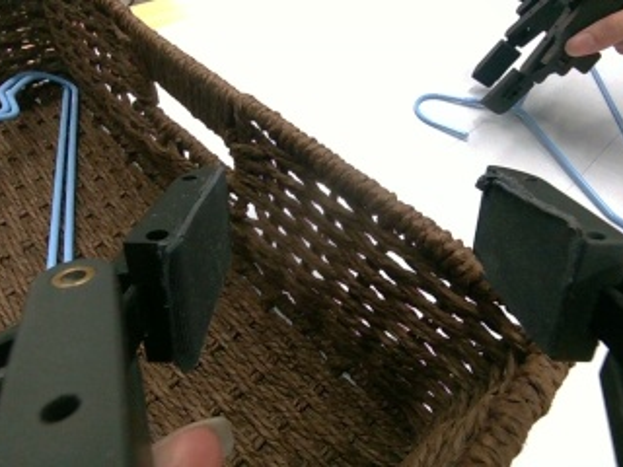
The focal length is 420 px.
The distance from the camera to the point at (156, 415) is 19.8 cm.
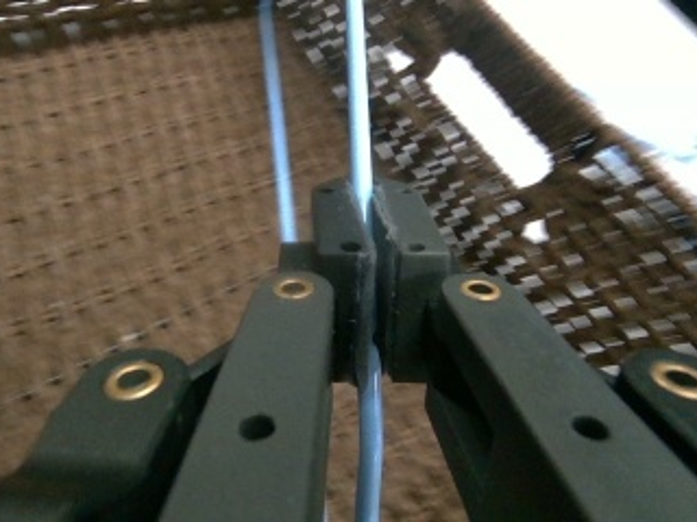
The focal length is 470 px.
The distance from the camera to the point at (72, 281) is 19.5 cm.
